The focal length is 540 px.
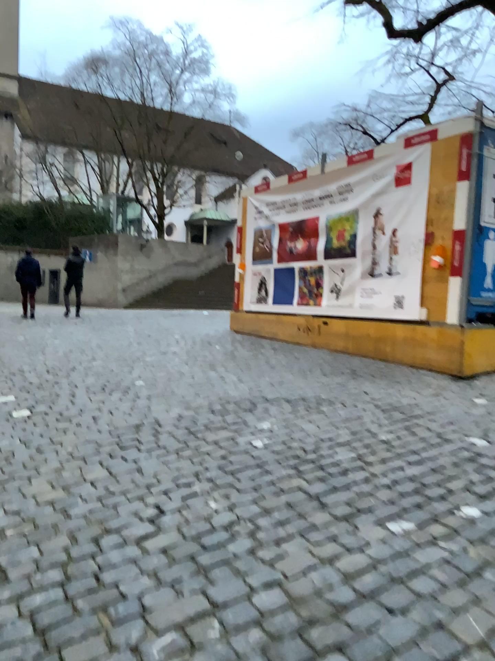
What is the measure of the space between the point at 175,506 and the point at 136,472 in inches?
19.6

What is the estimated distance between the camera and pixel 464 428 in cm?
395

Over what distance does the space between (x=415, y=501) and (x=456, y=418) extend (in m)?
1.57

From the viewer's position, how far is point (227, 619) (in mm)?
1910

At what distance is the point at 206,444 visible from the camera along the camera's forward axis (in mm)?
3656

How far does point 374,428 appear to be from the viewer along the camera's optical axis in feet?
13.0

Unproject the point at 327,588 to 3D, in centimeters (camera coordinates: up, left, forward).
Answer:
(-102, -31, 209)

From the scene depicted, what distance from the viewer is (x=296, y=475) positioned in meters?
3.16

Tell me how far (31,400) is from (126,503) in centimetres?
218

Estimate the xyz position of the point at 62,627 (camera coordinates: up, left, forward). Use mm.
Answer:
(-1044, 635, 1870)

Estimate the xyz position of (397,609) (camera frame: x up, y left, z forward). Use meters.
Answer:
(-1.04, -0.55, 1.97)

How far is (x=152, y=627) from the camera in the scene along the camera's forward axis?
6.12ft

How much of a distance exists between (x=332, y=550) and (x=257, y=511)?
481 mm

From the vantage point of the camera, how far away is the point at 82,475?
3129 millimetres

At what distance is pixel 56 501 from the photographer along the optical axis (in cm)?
281

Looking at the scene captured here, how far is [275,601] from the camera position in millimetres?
2010
